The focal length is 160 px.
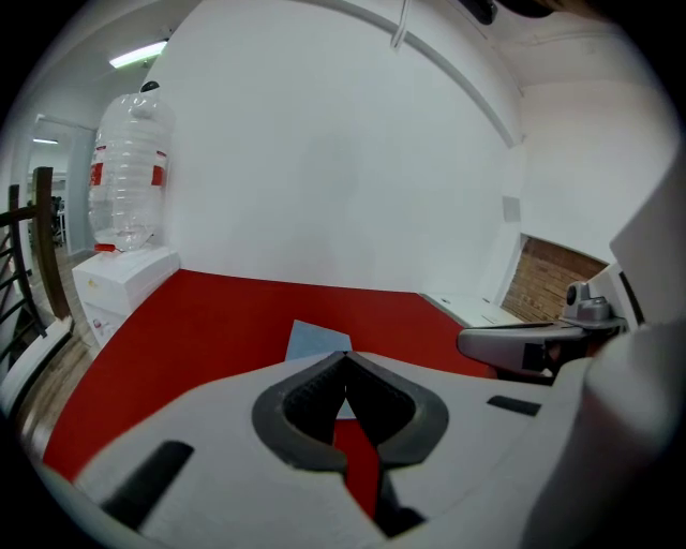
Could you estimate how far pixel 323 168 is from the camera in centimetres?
52.1

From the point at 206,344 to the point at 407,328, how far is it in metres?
0.580

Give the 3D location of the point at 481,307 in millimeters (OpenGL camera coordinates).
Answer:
(1016, -240, -965)

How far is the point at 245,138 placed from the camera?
39.6 centimetres

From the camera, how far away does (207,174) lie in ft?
1.295

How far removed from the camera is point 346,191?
0.579 m

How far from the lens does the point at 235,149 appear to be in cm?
39.8

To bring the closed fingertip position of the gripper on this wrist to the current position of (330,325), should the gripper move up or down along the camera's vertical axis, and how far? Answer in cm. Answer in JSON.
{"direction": "down", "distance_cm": 9.4}

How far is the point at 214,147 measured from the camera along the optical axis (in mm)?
369

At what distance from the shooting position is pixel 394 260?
0.772 m

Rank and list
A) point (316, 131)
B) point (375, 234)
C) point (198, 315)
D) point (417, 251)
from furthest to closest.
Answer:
point (417, 251) > point (375, 234) > point (316, 131) > point (198, 315)

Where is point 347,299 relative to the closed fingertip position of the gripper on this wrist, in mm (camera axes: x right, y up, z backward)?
(9, -46, -523)

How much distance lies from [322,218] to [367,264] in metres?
0.287

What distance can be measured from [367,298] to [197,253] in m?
0.694

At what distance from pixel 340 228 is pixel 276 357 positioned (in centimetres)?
49.8

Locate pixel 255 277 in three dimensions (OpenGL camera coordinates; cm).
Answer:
(-34.1, -1.0, -58.3)

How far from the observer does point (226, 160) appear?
402 millimetres

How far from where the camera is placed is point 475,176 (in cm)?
76.6

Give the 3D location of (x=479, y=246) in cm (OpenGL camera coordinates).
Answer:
(102.8, 21.6, -100.2)

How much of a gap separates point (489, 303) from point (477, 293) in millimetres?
151

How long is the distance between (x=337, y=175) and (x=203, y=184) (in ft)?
1.567

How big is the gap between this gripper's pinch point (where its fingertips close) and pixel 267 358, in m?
0.272

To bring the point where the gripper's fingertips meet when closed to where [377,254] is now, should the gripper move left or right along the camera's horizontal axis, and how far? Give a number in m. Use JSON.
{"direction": "right", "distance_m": 0.149}

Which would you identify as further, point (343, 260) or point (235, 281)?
point (343, 260)

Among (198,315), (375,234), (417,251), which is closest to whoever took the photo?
(198,315)

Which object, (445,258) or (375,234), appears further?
(445,258)

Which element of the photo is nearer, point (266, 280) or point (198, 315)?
point (198, 315)
